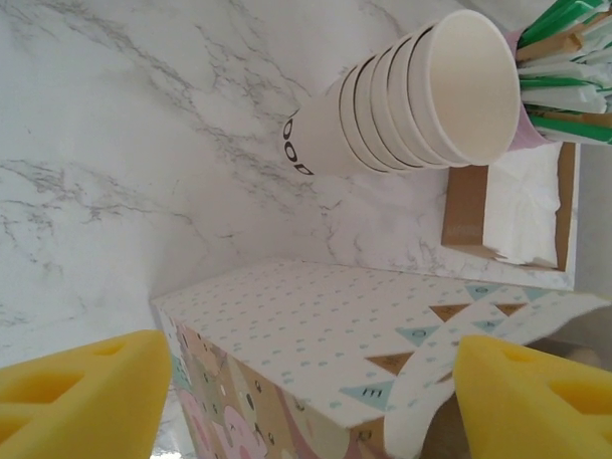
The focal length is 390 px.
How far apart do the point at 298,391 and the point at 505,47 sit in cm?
24.0

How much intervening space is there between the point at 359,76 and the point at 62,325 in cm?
26.8

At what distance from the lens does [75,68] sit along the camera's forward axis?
0.926ft

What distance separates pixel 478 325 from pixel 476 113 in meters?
0.176

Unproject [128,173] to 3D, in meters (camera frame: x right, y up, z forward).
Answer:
(-0.136, 0.043, 0.300)

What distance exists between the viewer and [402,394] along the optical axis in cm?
10.3

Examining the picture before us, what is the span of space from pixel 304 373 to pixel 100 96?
0.266 m

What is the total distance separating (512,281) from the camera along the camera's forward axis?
1.907 ft

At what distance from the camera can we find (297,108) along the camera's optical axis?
0.383 meters

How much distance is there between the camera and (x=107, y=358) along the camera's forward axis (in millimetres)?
76

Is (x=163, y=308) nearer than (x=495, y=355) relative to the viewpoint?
No

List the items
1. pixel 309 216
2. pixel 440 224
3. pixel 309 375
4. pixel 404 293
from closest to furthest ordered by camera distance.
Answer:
pixel 309 375
pixel 404 293
pixel 309 216
pixel 440 224

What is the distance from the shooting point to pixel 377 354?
128mm

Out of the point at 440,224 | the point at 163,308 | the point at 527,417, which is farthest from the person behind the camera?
the point at 440,224

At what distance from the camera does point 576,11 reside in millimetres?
261

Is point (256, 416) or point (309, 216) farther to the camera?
point (309, 216)

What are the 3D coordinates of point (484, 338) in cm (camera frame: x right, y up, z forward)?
(4.0, -2.4, 8.6)

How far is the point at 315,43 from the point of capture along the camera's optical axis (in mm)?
396

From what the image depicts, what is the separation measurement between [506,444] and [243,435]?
13.1 centimetres

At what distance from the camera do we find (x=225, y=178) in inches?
13.48

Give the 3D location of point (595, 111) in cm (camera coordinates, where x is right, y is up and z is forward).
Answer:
(20.6, 8.4, 27.5)

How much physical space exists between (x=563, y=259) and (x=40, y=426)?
0.651 metres
